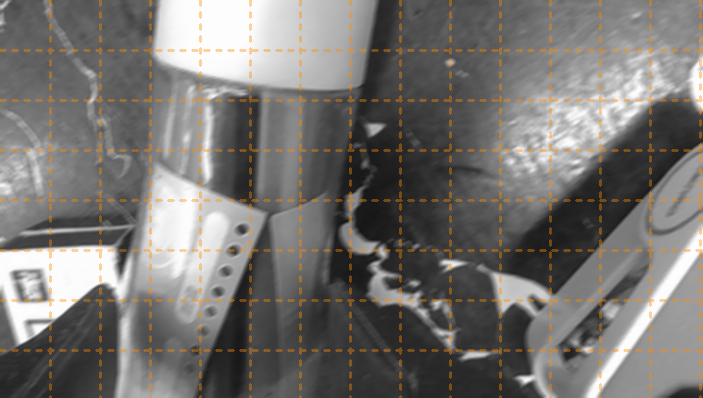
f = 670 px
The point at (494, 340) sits 175 mm from the camera.
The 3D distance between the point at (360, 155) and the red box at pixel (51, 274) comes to 86 mm.
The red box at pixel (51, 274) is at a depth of 165 mm.
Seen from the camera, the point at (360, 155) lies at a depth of 162 mm.
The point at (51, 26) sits 159 mm from the camera.
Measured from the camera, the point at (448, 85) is 155 mm away.
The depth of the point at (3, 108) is 167 mm.
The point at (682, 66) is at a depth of 150 mm.
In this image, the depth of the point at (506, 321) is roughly 173 mm.
